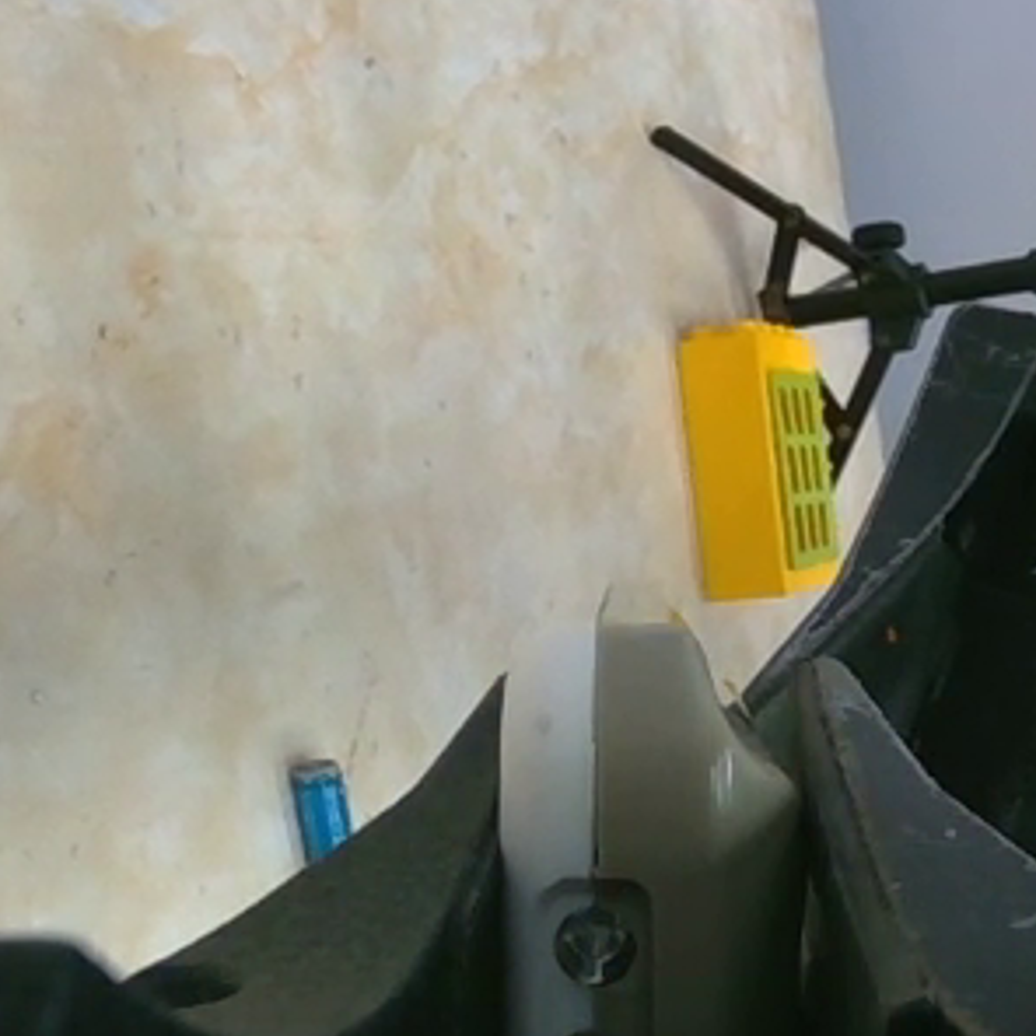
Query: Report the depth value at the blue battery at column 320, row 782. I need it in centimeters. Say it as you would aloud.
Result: Thirty-four centimetres.
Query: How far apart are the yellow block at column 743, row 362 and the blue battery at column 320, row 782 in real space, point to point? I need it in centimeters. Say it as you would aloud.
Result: Twenty-six centimetres.
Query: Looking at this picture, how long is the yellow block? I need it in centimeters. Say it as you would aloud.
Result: Ten centimetres.
